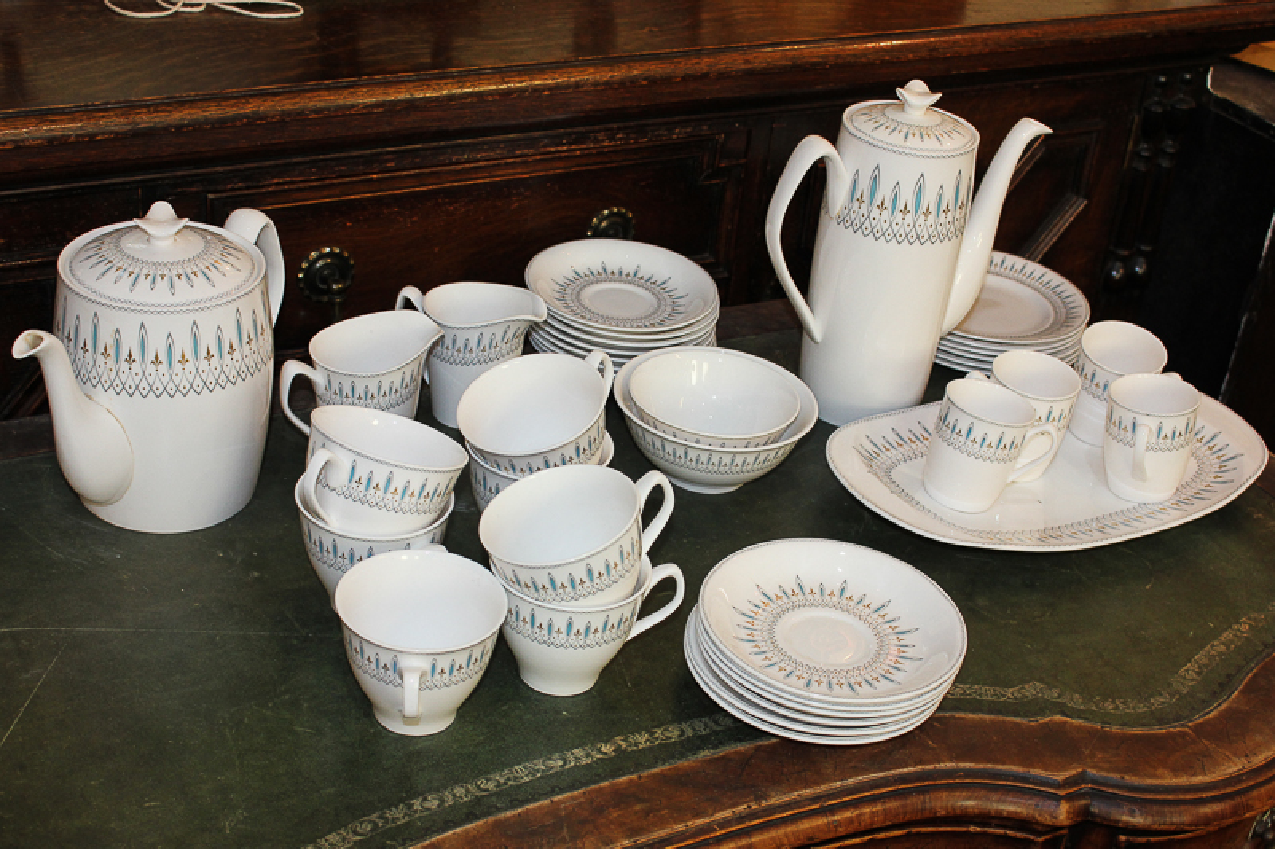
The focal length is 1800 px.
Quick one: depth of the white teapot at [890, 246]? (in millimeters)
1134 millimeters.
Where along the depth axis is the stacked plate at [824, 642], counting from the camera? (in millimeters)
About 1018 millimeters from the camera.
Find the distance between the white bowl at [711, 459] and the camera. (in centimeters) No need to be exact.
Looks like 110 centimeters.
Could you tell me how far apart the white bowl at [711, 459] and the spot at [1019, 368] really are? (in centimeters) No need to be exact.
About 22 centimeters.
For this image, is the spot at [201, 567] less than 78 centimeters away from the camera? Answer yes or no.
No.
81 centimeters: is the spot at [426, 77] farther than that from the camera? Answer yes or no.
Yes.
